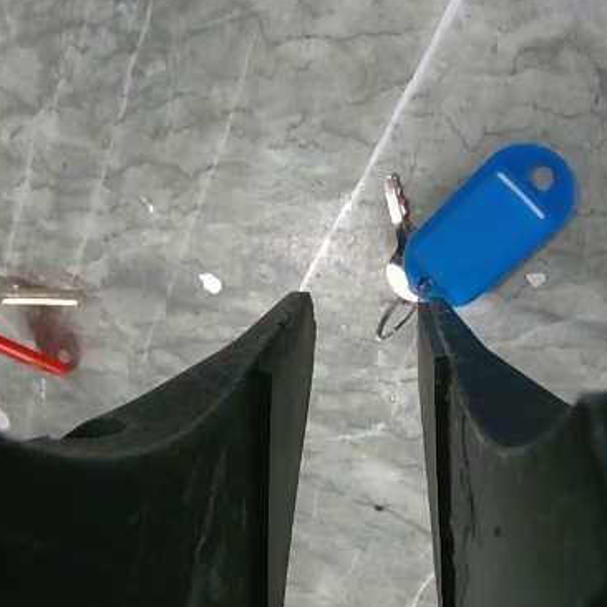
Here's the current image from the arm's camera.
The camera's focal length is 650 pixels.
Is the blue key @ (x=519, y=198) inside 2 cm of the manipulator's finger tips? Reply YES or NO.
NO
